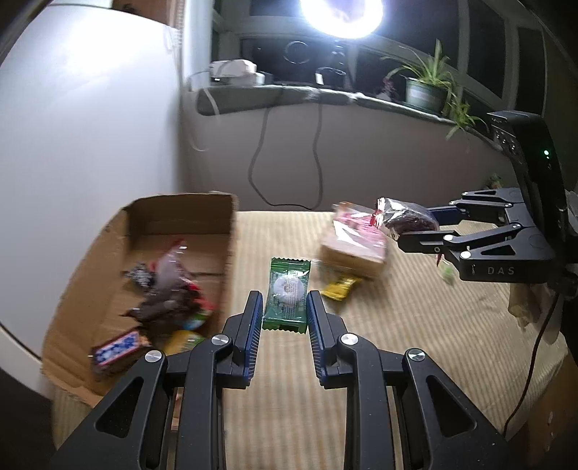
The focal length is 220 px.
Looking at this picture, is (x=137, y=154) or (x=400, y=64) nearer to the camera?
(x=137, y=154)

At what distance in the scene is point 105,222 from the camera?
0.830 feet

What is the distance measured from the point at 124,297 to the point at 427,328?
1.143 ft

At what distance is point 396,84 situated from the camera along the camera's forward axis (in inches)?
38.80

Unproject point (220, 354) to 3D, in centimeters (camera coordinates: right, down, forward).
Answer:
(-2.4, 4.3, 6.9)

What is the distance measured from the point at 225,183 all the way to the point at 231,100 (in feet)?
0.790

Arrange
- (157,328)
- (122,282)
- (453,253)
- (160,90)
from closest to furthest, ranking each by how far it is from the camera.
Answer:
(453,253) < (157,328) < (122,282) < (160,90)

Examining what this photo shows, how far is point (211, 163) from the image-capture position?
22.76 inches

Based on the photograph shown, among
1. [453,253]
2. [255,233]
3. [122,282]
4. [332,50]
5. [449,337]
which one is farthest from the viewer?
[332,50]

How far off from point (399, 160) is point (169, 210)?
2.144ft

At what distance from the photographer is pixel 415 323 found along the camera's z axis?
0.208m

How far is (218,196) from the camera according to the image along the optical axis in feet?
0.879

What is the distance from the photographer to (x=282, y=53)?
3.108 feet

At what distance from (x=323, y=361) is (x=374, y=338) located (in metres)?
0.157

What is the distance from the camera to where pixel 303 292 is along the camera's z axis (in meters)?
0.122

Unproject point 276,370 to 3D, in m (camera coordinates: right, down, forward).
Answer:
(-0.010, 0.117, 0.167)

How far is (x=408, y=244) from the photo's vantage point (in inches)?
6.74

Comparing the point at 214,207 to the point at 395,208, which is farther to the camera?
the point at 214,207

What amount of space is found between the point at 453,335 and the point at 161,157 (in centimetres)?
61.6

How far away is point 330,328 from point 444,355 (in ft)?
0.642

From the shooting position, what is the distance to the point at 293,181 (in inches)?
25.10

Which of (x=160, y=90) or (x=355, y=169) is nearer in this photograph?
(x=160, y=90)

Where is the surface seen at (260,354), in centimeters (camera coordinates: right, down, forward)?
(-2.5, 10.6, 17.8)
